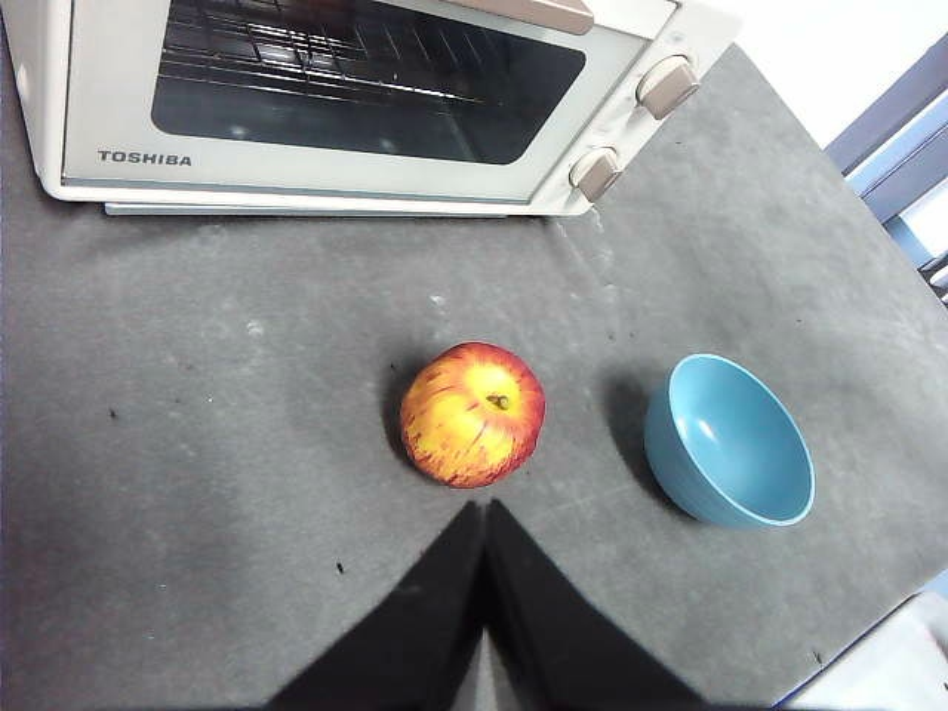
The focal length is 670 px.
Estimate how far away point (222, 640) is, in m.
0.28
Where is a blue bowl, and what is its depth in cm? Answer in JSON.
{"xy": [729, 439], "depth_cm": 48.9}
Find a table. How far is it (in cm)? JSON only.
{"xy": [224, 474], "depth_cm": 31.6}
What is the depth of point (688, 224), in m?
0.68
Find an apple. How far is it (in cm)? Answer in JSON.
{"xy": [471, 416], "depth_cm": 33.1}
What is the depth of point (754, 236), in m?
0.74
